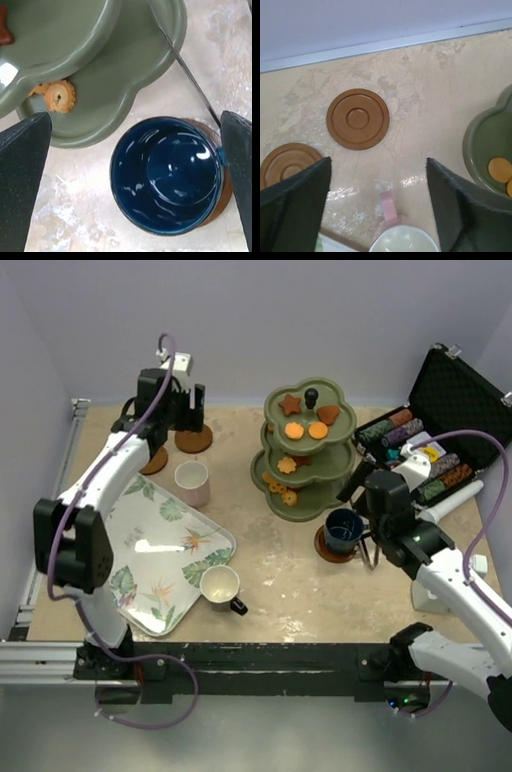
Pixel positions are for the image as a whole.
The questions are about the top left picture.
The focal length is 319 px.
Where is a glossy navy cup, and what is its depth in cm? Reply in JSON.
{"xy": [166, 174], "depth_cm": 31.8}
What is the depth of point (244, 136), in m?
0.119
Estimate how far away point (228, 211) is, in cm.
30.9
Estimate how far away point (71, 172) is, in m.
0.372
